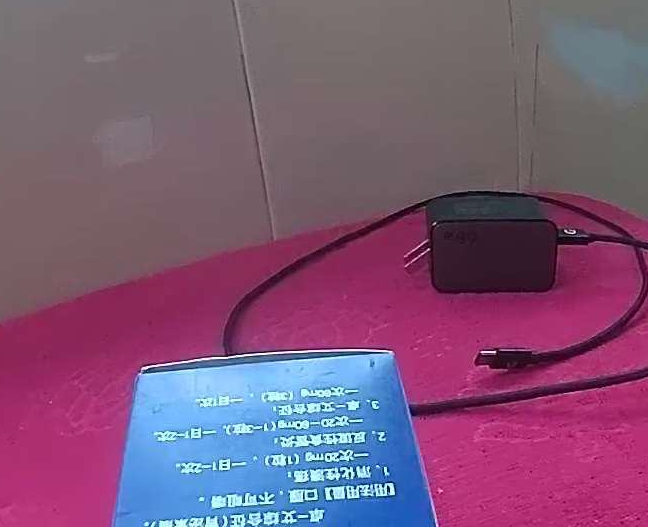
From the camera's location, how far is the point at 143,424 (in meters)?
0.10

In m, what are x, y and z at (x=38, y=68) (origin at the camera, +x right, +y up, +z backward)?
(-0.165, 0.129, -0.336)

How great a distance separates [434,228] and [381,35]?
0.17m

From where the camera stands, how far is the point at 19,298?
0.37 meters

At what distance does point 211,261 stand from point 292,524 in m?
0.33

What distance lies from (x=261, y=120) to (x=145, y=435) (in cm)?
32.2

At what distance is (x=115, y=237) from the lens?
386 millimetres

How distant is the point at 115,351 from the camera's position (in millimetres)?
311

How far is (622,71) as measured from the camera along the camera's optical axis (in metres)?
0.47

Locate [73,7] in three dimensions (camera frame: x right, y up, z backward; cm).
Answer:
(-14.3, 16.5, -33.2)

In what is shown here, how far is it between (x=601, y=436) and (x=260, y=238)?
0.27 meters

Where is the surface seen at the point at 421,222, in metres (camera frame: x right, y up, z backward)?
(0.067, 0.030, -0.426)

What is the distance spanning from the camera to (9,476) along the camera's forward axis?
0.737 feet

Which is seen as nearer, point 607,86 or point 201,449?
point 201,449

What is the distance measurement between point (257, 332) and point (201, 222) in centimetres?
12.3

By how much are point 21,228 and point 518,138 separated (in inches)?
14.21

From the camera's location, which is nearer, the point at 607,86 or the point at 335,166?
the point at 335,166

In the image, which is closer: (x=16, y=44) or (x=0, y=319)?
(x=16, y=44)

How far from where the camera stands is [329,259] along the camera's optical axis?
384 millimetres

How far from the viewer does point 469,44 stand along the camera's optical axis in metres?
0.42

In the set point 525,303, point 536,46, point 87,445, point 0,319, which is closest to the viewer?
point 87,445

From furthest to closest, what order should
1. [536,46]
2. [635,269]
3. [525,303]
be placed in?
[536,46], [635,269], [525,303]

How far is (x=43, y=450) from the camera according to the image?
23.9 cm
